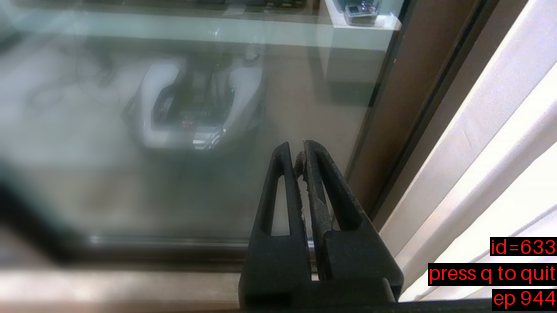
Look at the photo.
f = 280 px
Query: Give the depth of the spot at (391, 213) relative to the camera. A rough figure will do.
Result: ~76 cm
